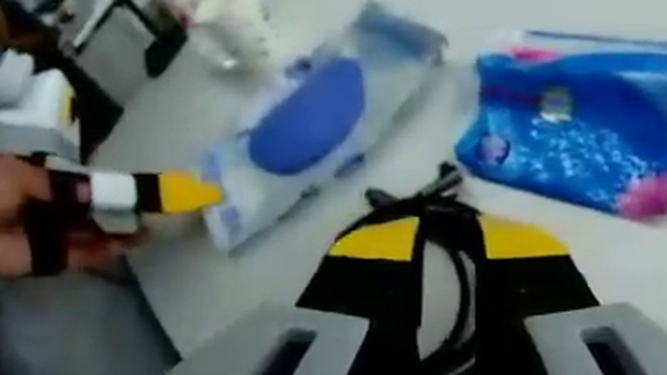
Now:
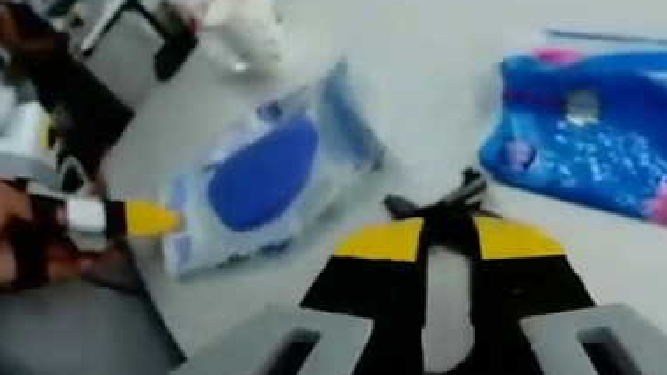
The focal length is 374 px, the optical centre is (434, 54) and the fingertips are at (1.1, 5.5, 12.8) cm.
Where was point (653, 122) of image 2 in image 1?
[626, 119]
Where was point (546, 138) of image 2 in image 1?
[521, 133]
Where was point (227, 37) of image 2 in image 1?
[217, 34]
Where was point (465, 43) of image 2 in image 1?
[445, 40]
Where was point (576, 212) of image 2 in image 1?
[549, 205]
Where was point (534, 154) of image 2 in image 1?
[508, 149]
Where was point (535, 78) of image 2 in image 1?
[511, 75]
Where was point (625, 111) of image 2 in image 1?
[598, 109]
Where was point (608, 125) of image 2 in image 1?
[580, 122]
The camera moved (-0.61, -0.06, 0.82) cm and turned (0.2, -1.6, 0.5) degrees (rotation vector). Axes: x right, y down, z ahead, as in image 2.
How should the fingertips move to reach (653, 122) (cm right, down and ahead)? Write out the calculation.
Same point in image 1: (626, 119)
Lens distortion: too large to triangulate
Depth ≈ 16.2 cm
Right of the camera ≈ 11.0 cm
Down from the camera ≈ 3.4 cm
From the fingertips = (right, down, depth) - fingertips = (11.0, 3.4, 16.2) - (1.1, 5.5, 12.8) = (9.9, -2.1, 3.4) cm
Would closing now pinch that exact spot? no
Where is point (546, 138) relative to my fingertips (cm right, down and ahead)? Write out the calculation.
Same point in image 1: (521, 133)
Lens distortion: too large to triangulate
Depth ≈ 18.8 cm
Right of the camera ≈ 5.9 cm
Down from the camera ≈ 4.4 cm
From the fingertips = (right, down, depth) - fingertips = (5.9, 4.4, 18.8) - (1.1, 5.5, 12.8) = (4.8, -1.1, 6.0) cm
Would closing now pinch that exact spot? no
